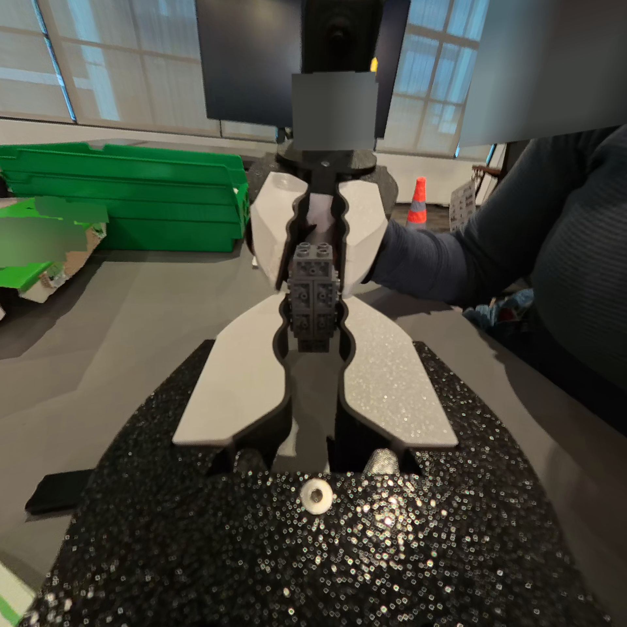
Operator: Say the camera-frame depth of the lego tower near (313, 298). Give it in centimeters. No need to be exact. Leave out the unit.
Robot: 12
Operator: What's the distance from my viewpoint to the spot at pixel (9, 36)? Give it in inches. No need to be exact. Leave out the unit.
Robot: 97
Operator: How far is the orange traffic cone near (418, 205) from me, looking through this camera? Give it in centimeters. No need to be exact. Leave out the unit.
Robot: 144
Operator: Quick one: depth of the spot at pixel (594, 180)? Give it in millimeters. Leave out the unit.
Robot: 216
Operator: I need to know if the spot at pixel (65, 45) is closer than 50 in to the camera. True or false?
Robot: False.
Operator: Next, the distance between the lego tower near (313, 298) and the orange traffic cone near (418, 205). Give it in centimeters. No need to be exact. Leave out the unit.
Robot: 155
